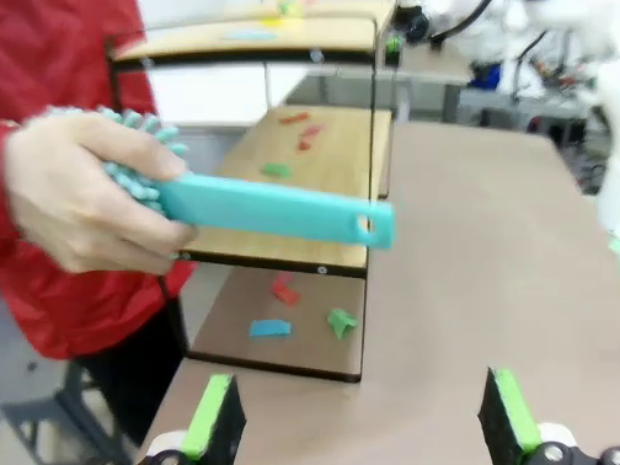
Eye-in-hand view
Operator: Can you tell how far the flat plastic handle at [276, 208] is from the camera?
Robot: Approx. 9.5 inches
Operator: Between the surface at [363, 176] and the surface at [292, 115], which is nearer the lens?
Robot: The surface at [363, 176]
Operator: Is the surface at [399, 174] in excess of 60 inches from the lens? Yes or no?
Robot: No
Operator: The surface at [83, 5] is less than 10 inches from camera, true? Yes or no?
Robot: No
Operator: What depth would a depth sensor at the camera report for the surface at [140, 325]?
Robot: Approx. 29.3 inches
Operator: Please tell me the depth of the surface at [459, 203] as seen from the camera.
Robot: Approx. 29.7 inches
